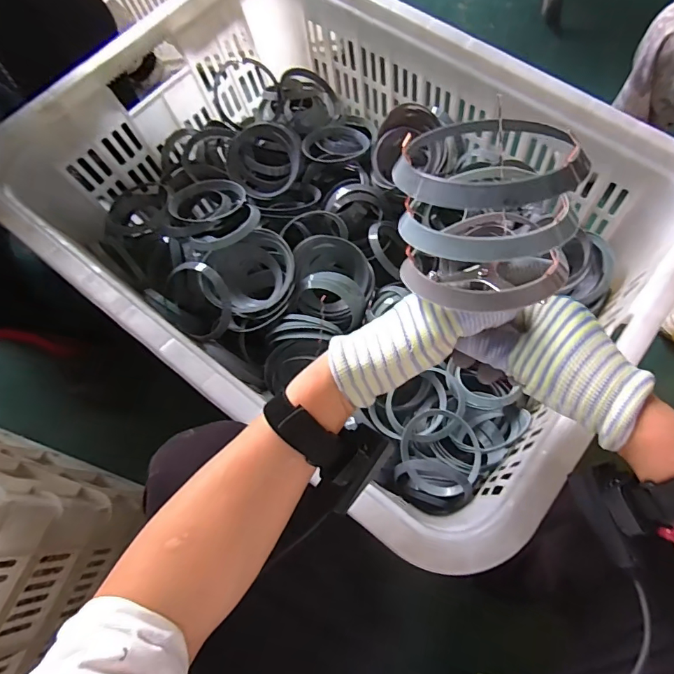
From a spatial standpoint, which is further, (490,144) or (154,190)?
(154,190)

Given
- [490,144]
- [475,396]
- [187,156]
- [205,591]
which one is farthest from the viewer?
[187,156]

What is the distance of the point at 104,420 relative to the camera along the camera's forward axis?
42.47 inches

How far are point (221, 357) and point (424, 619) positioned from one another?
472 millimetres

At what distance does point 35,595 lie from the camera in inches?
22.25

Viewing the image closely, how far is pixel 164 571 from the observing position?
290mm

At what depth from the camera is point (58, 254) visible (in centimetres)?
56.8

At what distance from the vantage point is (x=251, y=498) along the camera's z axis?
1.000ft

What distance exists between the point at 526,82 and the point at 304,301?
43.7cm

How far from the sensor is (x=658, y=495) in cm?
24.5

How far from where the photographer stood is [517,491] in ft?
1.304

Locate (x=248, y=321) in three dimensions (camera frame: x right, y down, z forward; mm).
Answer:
(-123, -20, 677)

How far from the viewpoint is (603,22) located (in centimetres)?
105.3

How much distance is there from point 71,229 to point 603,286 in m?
0.822

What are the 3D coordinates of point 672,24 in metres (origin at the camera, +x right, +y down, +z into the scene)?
(0.457, -0.422, 0.551)

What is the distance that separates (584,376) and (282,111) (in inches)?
29.07

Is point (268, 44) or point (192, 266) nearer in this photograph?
point (192, 266)

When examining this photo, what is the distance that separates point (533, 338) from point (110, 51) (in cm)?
73.1

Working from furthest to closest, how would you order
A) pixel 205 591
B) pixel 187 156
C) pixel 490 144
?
pixel 187 156, pixel 490 144, pixel 205 591

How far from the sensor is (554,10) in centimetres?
107.5

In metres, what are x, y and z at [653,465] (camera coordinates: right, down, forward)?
(0.204, 0.083, 0.246)

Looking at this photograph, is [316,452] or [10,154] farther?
[10,154]

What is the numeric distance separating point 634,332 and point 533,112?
1.124 feet
